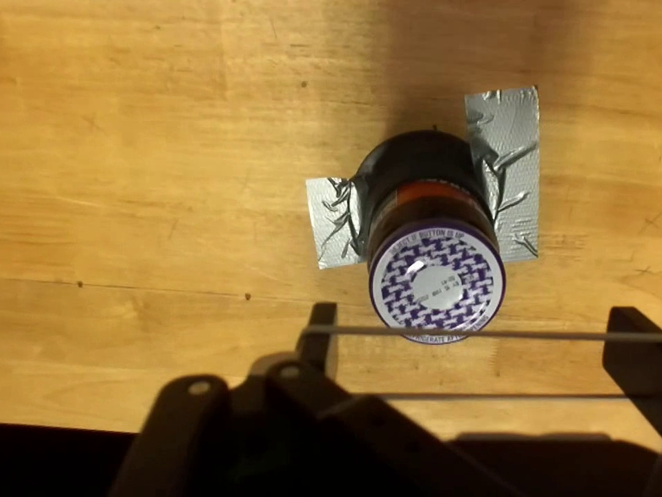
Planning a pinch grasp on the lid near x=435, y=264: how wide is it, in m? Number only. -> 0.062
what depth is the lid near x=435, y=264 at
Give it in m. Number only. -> 0.232
